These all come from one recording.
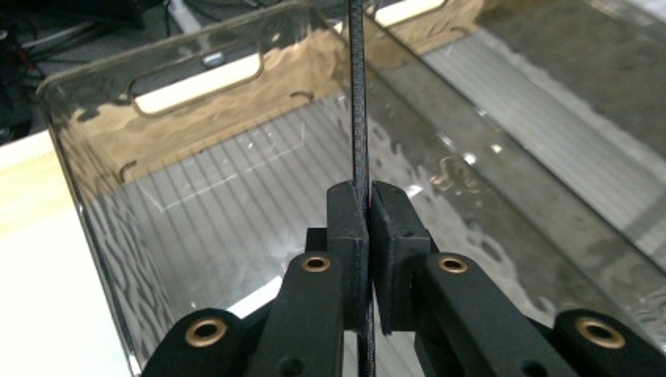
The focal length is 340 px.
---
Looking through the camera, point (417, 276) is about 8 centimetres away.
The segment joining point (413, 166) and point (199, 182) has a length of 14 centimetres.
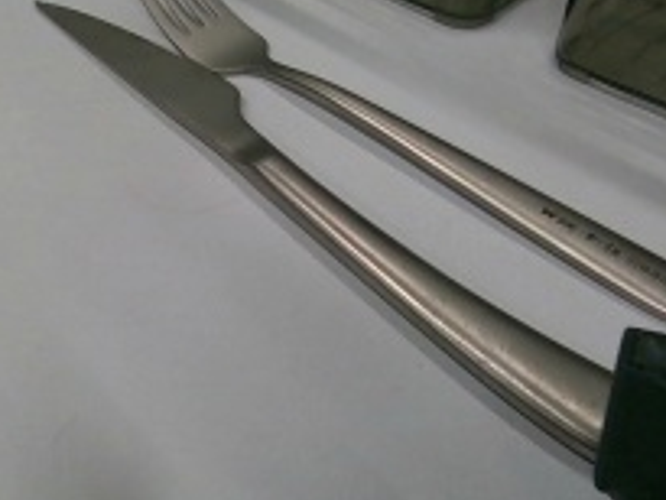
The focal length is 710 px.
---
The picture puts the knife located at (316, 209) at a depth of 17 centimetres.
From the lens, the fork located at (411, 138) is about 19 centimetres away.
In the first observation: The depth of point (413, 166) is 19 centimetres.
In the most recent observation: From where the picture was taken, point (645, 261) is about 17 centimetres away.
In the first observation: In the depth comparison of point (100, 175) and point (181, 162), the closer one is point (100, 175).
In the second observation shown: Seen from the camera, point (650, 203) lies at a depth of 18 centimetres.
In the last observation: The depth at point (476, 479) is 13 centimetres.
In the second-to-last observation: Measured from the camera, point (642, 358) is 5 centimetres away.
